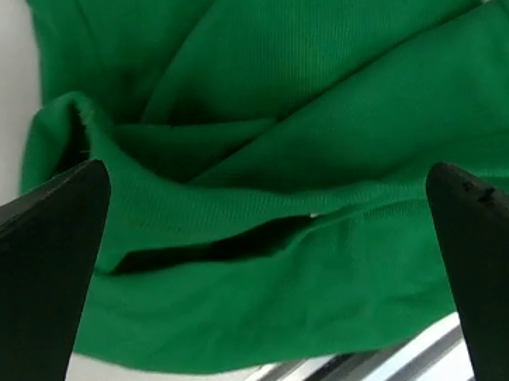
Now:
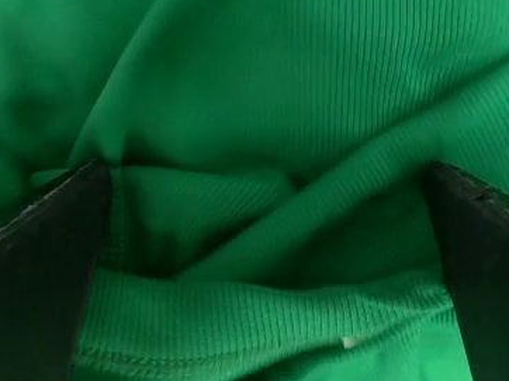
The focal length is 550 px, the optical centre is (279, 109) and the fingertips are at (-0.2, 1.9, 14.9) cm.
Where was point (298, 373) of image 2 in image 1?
[285, 245]
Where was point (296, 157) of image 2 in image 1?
[280, 102]
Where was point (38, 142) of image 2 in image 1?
[129, 100]
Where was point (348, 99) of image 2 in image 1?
[313, 65]
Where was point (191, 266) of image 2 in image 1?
[212, 166]
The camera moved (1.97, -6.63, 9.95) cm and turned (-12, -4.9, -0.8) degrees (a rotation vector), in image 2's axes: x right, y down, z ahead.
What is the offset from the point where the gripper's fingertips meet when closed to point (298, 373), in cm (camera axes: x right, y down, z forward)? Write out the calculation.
Match in image 1: (285, 245)
Lens distortion: small
Without the rotation = (285, 245) rotated by (12, 4.9, 0.8) degrees = (330, 128)
Disparity in y = 128 - 373 = -245 px
Pixels from centre = 128 - 109 = 19 px
Depth = (focal length * move down - pixels from centre * move ahead) / disparity = (550 * (-6.63) - 19 * 9.95) / (-245) = (-3646.5 - 189.05) / (-245) = -3835.55 / (-245) = 15.7 cm
Right of the camera = (x - centre x) * depth / focal length = (298 - 279) * 15.7 / 550 = 0.5 cm
Down from the camera = (y - centre y) * depth / focal length = (373 - 109) * 15.7 / 550 = 7.5 cm
From the fingertips = (right, down, depth) - fingertips = (0.5, 7.5, 15.7) - (-0.2, 1.9, 14.9) = (0.7, 5.6, 0.8) cm
Would closing now pinch that exact spot? no
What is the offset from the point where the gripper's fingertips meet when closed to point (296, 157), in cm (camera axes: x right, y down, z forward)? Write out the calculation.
Match in image 1: (280, 102)
Lens distortion: small
Without the rotation = (280, 102) rotated by (12, 4.9, 0.8) degrees = (329, -15)
Disparity in y = -15 - 157 = -172 px
Pixels from centre = -15 - 109 = -124 px
Depth = (focal length * move down - pixels from centre * move ahead) / disparity = (550 * (-6.63) - (-124) * 9.95) / (-172) = (-3646.5 - (-1233.8)) / (-172) = -2412.7 / (-172) = 14.0 cm
Right of the camera = (x - centre x) * depth / focal length = (296 - 279) * 14.0 / 550 = 0.4 cm
Down from the camera = (y - centre y) * depth / focal length = (157 - 109) * 14.0 / 550 = 1.2 cm
From the fingertips = (right, down, depth) - fingertips = (0.4, 1.2, 14.0) - (-0.2, 1.9, 14.9) = (0.6, -0.7, -0.9) cm
Would closing now pinch that exact spot? maybe
